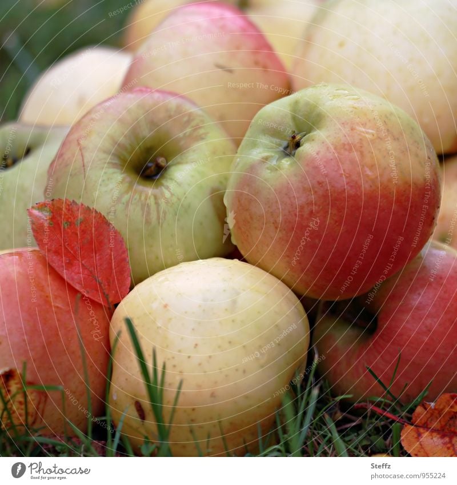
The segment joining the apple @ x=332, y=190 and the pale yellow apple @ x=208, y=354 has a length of three inches.
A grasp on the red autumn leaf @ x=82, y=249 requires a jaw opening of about one inch.
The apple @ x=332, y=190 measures three inches across.
